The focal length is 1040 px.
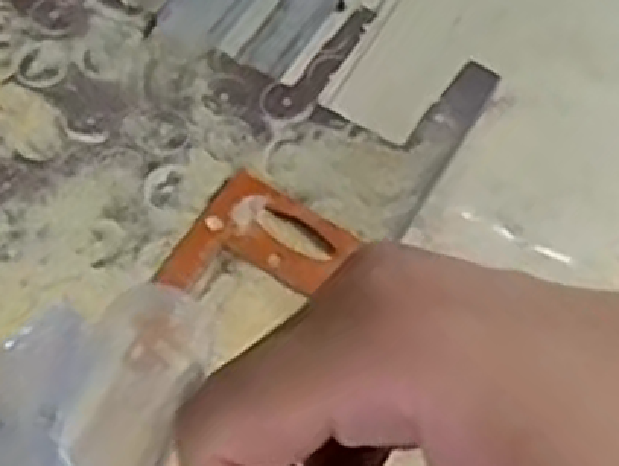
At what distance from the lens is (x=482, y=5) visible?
6.615ft

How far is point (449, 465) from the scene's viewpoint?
19.2 cm

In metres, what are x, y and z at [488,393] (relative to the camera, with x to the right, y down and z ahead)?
(0.032, 0.029, 0.193)

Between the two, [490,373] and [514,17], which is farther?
[514,17]

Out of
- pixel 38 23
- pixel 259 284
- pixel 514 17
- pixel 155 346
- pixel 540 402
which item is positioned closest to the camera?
pixel 540 402

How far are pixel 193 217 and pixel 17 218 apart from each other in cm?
11.3

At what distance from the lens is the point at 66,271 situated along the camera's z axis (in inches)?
25.22

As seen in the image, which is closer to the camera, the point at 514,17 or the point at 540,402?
the point at 540,402

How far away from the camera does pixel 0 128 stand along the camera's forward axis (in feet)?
2.242

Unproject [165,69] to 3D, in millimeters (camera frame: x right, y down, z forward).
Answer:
(-100, -114, 716)

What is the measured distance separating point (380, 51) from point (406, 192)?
4.607ft

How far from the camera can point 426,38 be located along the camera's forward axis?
2.029 metres

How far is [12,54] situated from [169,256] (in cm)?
19.5

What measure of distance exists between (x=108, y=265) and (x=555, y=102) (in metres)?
1.559

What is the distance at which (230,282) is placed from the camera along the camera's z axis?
64.0 centimetres

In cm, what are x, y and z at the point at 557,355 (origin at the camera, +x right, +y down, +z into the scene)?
(4.6, 2.3, 19.9)

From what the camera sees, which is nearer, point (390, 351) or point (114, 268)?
point (390, 351)

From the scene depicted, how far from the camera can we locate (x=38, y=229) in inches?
25.74

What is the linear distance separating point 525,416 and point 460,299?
2.4 cm

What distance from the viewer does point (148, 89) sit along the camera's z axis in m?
0.707

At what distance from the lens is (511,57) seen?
2053 mm

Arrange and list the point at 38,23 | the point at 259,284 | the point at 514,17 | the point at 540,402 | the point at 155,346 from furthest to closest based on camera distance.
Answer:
the point at 514,17 > the point at 38,23 > the point at 259,284 > the point at 155,346 > the point at 540,402

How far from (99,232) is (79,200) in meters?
0.027
